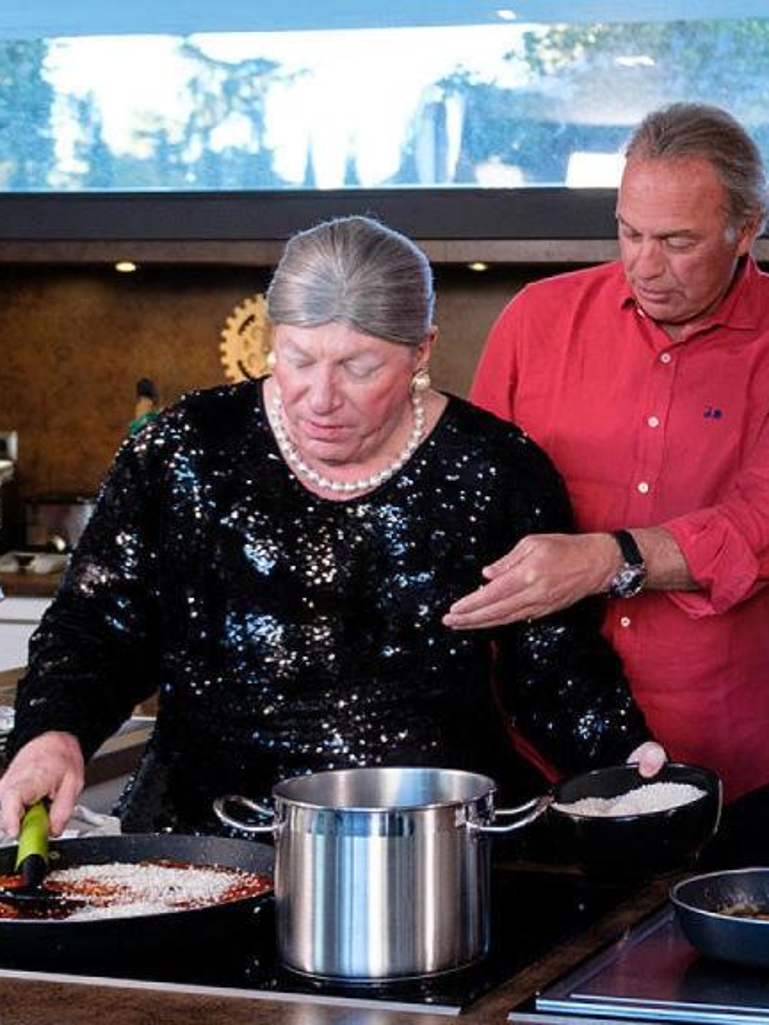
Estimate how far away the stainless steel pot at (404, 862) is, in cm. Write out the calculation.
Edges: (213, 807), (551, 807)
Real span ≈ 25.1 cm
Span in pixels = 551 - 213 = 338 px
Focal length ≈ 2030 px
Distance = focal length × real span / span in pixels = 2030 × 25.1 / 338 = 150.7 cm
